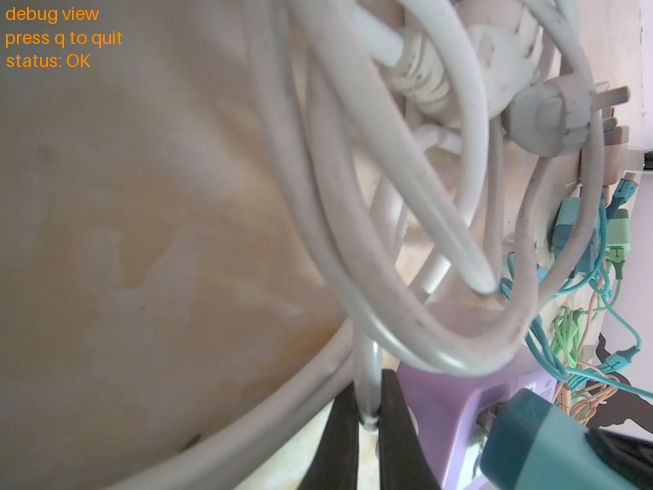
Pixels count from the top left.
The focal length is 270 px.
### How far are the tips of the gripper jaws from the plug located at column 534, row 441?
About 0.060 m

